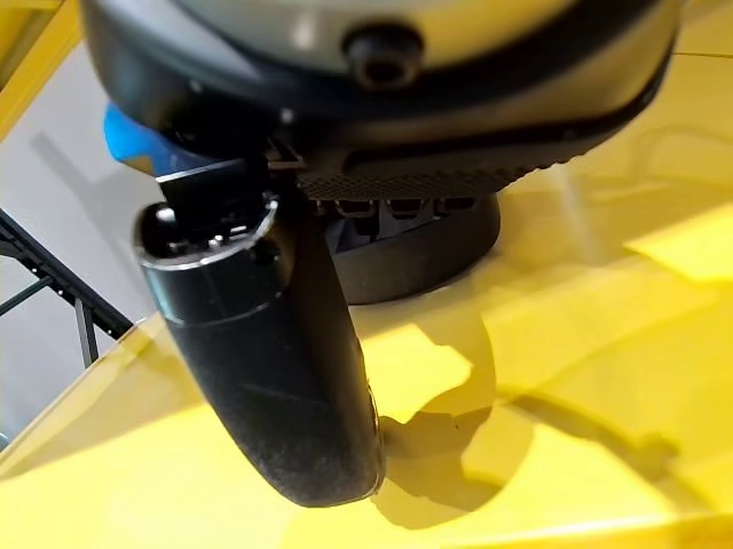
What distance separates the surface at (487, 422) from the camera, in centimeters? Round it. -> 10 cm or so.
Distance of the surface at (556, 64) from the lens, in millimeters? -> Around 44 mm.
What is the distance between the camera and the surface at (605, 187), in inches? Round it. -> The depth is 7 in.
